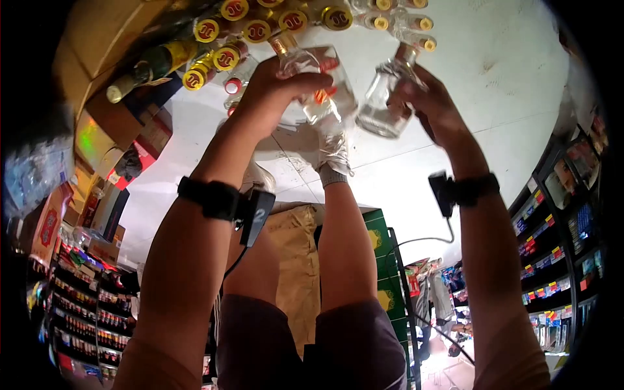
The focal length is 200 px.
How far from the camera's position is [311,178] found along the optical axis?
2.323ft

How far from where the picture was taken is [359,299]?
0.31 m

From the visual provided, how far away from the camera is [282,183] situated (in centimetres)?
71.1

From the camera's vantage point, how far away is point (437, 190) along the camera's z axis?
0.838ft

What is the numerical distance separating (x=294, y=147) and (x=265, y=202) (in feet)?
1.29

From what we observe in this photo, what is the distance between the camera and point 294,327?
704 millimetres

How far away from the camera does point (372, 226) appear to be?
87.5 centimetres

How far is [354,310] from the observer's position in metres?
0.30

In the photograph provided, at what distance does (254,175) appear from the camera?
0.56 m

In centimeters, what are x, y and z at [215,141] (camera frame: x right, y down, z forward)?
(-10.0, -5.9, 19.0)

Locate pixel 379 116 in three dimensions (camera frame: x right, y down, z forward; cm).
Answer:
(9.6, -11.0, 24.4)

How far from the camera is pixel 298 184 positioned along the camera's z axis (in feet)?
2.38

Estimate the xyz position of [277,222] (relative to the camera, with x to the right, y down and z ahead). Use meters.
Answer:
(-0.129, 0.103, 0.806)
